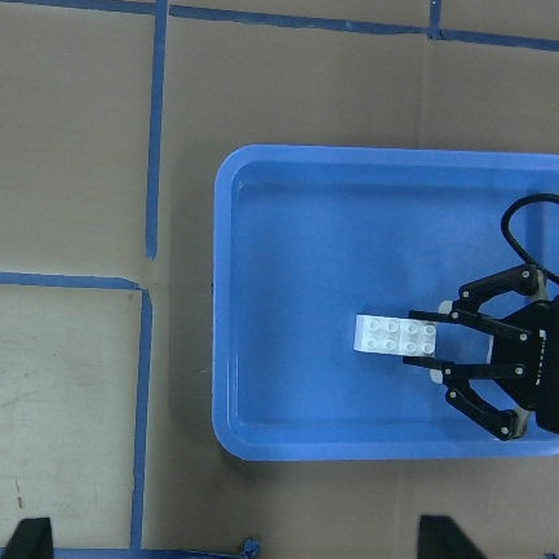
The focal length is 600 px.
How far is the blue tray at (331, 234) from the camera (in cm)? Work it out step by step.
Real size ≈ 26.4 cm
Edges: (400, 457), (403, 150)
Size in pixels = √((403 − 400)² + (457 − 150)²) = 307 px
Distance = focal length × real size ÷ size in pixels = 600 × 26.4 ÷ 307 = 51.6 cm
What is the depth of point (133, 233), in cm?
52.5
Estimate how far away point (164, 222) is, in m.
0.527
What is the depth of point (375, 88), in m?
0.539
